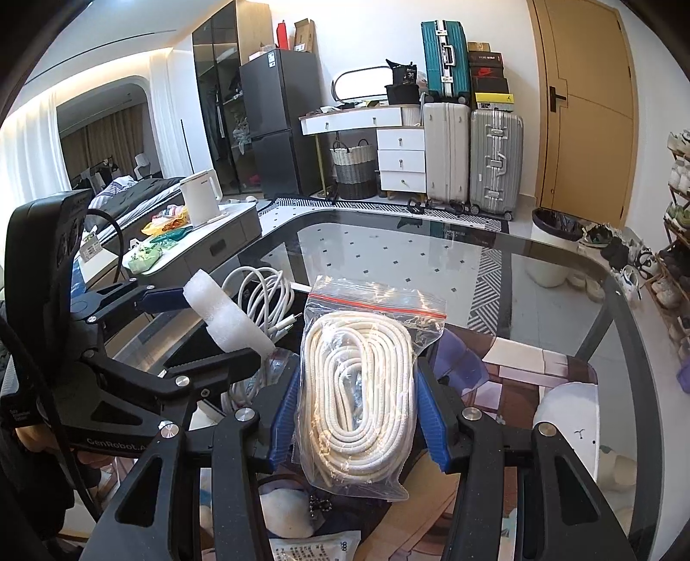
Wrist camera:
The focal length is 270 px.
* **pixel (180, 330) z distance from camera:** 310 mm
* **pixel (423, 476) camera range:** 155 mm
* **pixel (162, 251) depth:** 815 mm
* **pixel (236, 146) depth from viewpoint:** 2225 mm
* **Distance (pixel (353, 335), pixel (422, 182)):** 1862 mm
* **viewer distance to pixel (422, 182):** 1718 mm
